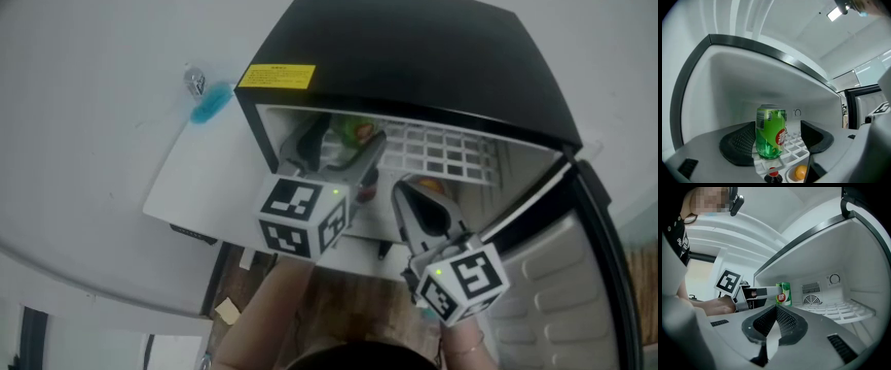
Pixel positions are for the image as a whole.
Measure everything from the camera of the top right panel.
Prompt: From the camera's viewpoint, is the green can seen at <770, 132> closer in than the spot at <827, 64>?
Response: yes

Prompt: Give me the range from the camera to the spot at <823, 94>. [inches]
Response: 5.5 inches

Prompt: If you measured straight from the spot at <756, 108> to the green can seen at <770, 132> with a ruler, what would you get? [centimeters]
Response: 15.3 centimeters

